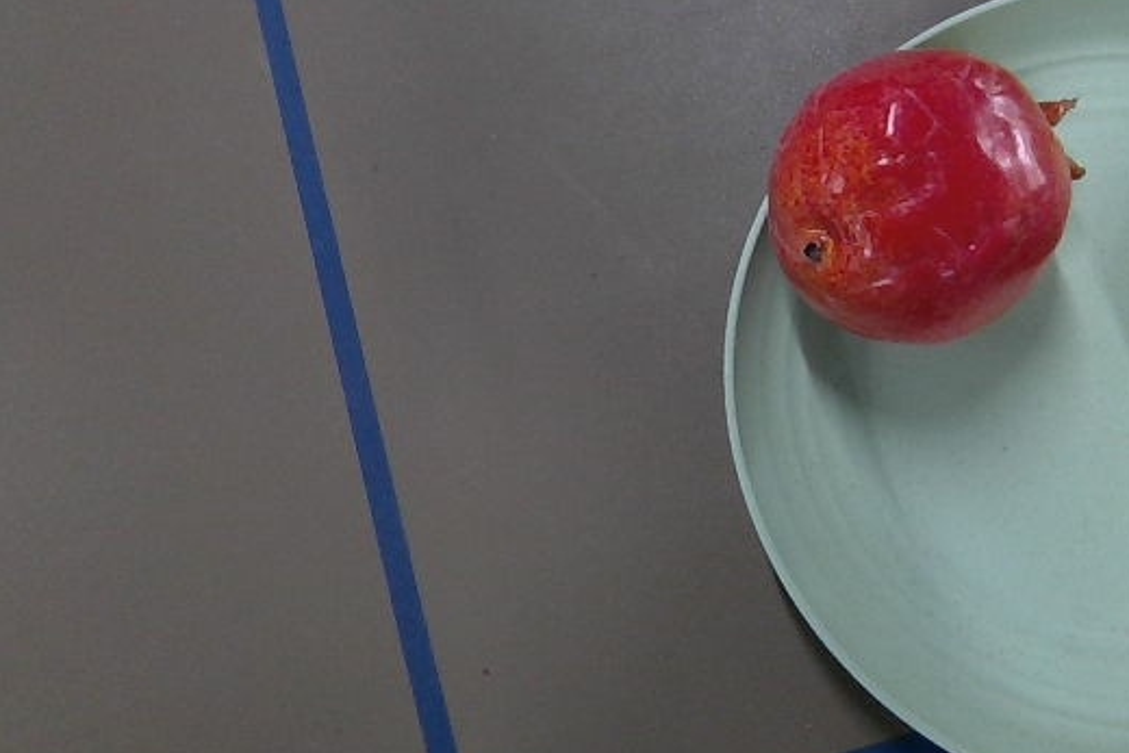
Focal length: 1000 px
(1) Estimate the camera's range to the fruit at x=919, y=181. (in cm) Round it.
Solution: 24 centimetres
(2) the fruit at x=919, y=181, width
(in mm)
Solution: 73 millimetres
